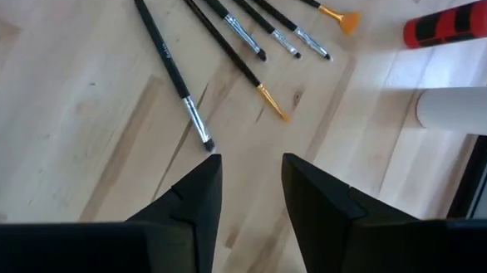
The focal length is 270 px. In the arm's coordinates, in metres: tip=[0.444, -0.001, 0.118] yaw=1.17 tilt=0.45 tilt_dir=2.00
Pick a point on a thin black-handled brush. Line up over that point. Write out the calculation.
Thin black-handled brush: pixel (177, 79)
Going straight down, the gripper lands at: (198, 139)
Offset right in the image ~ -0.018 m
Offset up in the image ~ 0.049 m
Image right, in the arm's axes = (cos(yaw), sin(yaw)) = (cos(1.17), sin(1.17)) = (0.390, 0.921)
Image up, in the arm's axes = (-sin(yaw), cos(yaw)) = (-0.921, 0.390)
Move = offset right * image right + offset up * image up = -0.018 * (0.390, 0.921) + 0.049 * (-0.921, 0.390) = (-0.052, 0.003) m
Goal = tip + move = (0.444, -0.001) + (-0.052, 0.003) = (0.392, 0.002) m
Distance to move = sqrt((-0.052)**2 + 0.003**2) = 0.052 m
Lined up before moving (within 0.02 m)? 0.052 >= 0.02, so no
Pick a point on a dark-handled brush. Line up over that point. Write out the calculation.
Dark-handled brush: pixel (230, 21)
Going straight down, the gripper lands at: (198, 139)
Offset right in the image ~ 0.025 m
Offset up in the image ~ 0.099 m
Image right, in the arm's axes = (cos(yaw), sin(yaw)) = (cos(1.17), sin(1.17)) = (0.390, 0.921)
Image up, in the arm's axes = (-sin(yaw), cos(yaw)) = (-0.921, 0.390)
Move = offset right * image right + offset up * image up = 0.025 * (0.390, 0.921) + 0.099 * (-0.921, 0.390) = (-0.081, 0.062) m
Goal = tip + move = (0.444, -0.001) + (-0.081, 0.062) = (0.363, 0.061) m
Distance to move = sqrt((-0.081)**2 + 0.062**2) = 0.102 m
Lined up before moving (within 0.02 m)? 0.102 >= 0.02, so no
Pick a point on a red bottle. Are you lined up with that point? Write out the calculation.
Red bottle: pixel (467, 22)
Going straight down, the gripper lands at: (198, 139)
Offset right in the image ~ 0.233 m
Offset up in the image ~ 0.105 m
Image right, in the arm's axes = (cos(yaw), sin(yaw)) = (cos(1.17), sin(1.17)) = (0.390, 0.921)
Image up, in the arm's axes = (-sin(yaw), cos(yaw)) = (-0.921, 0.390)
Move = offset right * image right + offset up * image up = 0.233 * (0.390, 0.921) + 0.105 * (-0.921, 0.390) = (-0.006, 0.256) m
Goal = tip + move = (0.444, -0.001) + (-0.006, 0.256) = (0.438, 0.255) m
Distance to move = sqrt((-0.006)**2 + 0.256**2) = 0.256 m
Lined up (within 0.02 m)? 0.256 >= 0.02, so no
